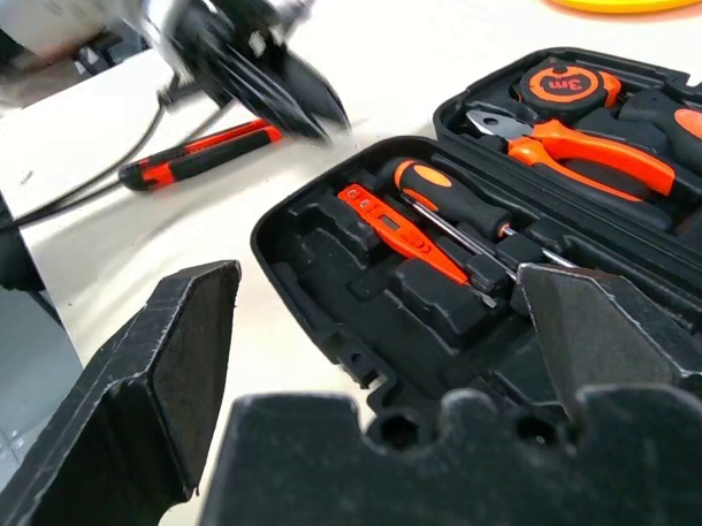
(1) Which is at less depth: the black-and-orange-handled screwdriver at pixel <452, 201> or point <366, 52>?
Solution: the black-and-orange-handled screwdriver at pixel <452, 201>
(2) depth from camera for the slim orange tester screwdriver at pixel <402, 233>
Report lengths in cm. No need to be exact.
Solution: 26 cm
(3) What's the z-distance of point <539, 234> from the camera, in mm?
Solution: 237 mm
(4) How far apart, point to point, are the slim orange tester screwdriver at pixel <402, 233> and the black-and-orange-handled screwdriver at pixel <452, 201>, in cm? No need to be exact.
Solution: 4 cm
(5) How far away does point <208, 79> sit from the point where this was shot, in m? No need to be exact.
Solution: 0.28 m
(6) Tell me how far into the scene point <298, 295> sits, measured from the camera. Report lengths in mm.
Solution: 242 mm
